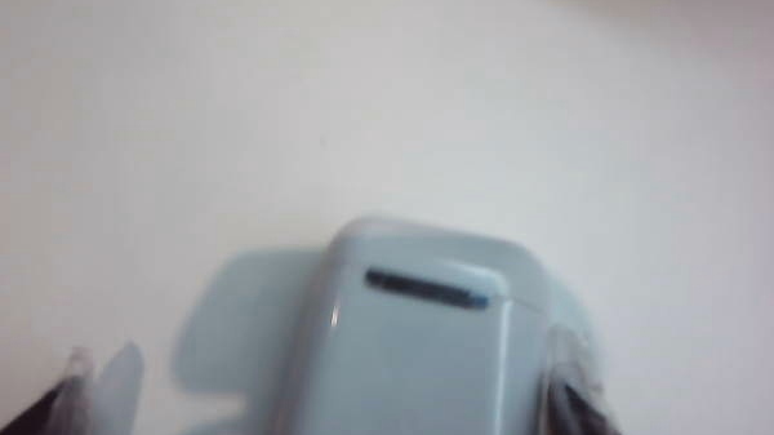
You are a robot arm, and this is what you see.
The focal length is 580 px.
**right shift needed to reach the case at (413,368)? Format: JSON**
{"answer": true}

